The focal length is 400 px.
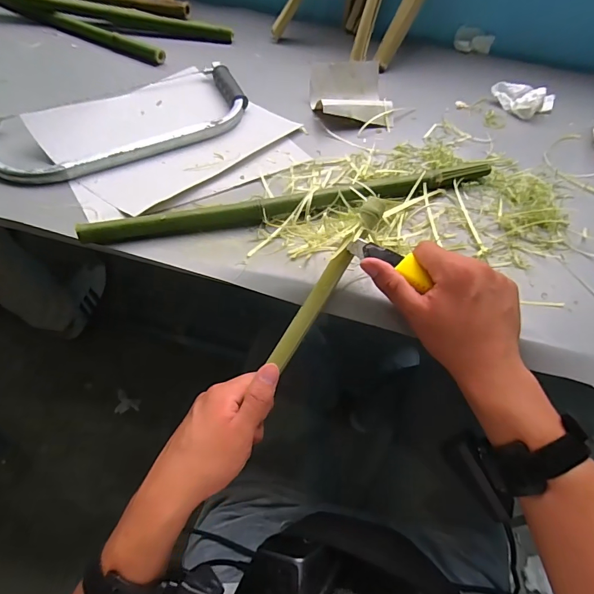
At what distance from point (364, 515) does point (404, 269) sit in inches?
13.37

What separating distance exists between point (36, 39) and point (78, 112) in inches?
10.62

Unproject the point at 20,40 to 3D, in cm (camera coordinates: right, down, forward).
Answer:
(-45.7, -42.4, 67.0)

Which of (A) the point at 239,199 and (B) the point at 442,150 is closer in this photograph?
(A) the point at 239,199

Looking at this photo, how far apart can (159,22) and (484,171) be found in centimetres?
60.1

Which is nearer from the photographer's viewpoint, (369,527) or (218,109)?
(369,527)

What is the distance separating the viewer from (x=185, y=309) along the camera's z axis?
112.8 cm

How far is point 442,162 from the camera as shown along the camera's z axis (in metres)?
0.530

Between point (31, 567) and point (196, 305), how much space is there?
0.716 meters

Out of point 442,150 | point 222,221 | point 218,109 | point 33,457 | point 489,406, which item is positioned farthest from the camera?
point 33,457

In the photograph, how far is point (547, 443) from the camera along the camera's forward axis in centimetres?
29.1

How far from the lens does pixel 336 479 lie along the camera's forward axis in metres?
1.038

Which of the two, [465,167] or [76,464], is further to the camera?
[76,464]

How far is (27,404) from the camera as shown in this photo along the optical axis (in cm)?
104.9

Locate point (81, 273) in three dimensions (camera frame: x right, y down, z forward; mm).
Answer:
(-610, -67, 1141)

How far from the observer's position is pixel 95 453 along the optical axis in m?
1.033

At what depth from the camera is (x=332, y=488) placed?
103.2 cm

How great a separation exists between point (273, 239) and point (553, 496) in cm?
32.1

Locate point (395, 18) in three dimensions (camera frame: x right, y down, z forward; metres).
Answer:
(0.161, -0.457, 0.670)

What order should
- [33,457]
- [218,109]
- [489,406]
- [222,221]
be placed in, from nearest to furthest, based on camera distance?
[489,406]
[222,221]
[218,109]
[33,457]

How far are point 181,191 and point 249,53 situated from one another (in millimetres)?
389

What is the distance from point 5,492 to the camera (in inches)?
37.40

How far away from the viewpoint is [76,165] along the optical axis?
47.4cm
